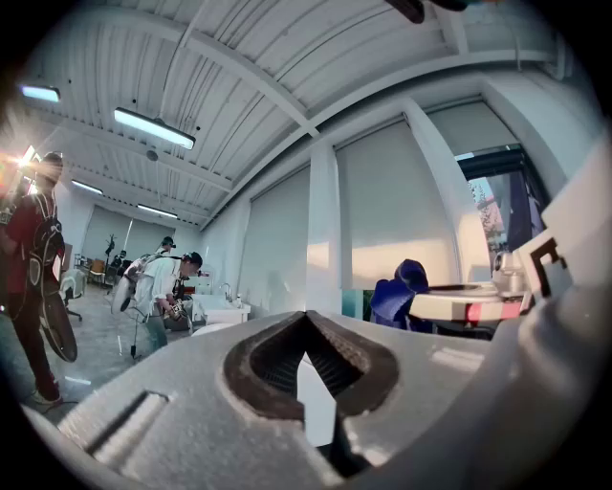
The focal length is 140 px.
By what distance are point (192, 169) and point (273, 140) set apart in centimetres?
157.2

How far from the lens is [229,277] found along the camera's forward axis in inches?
85.13

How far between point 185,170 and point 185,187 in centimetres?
93.7

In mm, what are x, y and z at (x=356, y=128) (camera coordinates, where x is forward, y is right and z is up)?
(1234, 516, 1194)

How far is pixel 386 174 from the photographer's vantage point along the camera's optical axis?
3.421 feet

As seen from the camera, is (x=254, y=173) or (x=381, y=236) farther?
(x=254, y=173)

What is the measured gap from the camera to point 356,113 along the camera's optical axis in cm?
114.3

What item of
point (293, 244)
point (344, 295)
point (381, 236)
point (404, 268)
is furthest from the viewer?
point (293, 244)

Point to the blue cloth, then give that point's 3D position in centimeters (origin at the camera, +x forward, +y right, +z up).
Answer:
[399,287], at (14.6, 10.6, -5.1)

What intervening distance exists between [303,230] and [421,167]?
1212mm

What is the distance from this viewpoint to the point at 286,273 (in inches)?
60.27

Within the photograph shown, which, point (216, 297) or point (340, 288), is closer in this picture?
point (340, 288)

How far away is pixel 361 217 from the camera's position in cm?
112.1

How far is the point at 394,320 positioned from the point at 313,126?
1839 mm

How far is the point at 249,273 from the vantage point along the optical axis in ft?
6.699

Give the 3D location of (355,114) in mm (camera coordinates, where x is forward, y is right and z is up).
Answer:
(1150, 497, 1321)

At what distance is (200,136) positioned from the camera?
1510mm

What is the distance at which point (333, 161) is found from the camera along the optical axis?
4.573 feet
